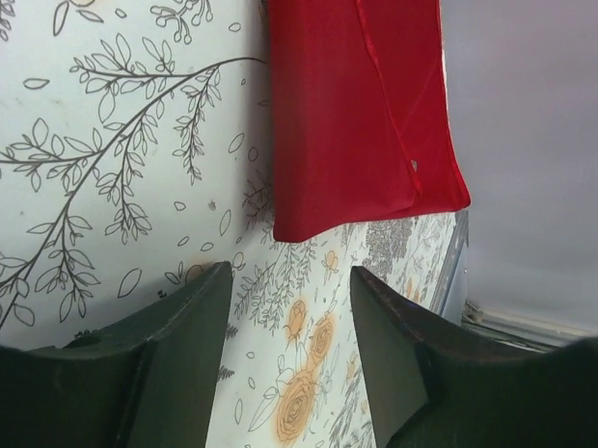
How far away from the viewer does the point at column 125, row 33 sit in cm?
10.6

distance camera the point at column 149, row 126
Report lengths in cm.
11.7

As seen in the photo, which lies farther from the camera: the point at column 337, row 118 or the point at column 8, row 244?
point at column 337, row 118

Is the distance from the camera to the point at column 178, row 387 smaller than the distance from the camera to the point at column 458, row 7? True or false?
True.

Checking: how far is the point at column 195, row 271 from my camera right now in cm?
14.1

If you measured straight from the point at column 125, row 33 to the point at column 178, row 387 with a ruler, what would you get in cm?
9.6

